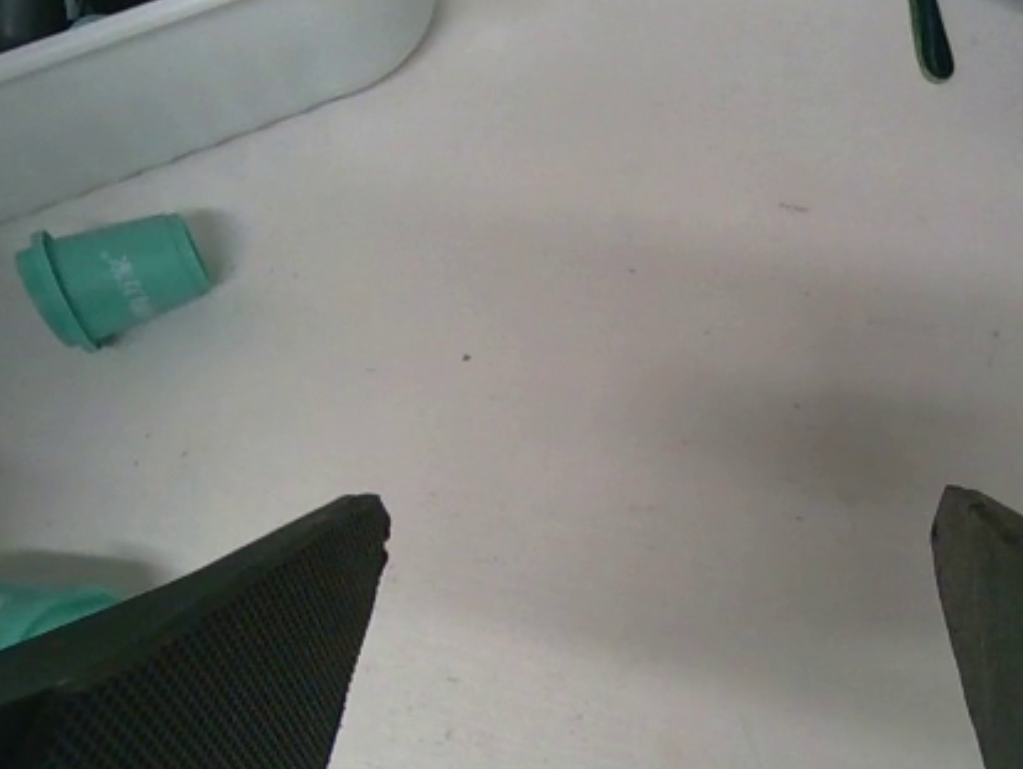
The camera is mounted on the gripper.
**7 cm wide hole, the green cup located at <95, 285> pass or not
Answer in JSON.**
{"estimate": true}

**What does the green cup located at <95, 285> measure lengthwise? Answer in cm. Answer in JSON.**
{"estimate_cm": 4.4}

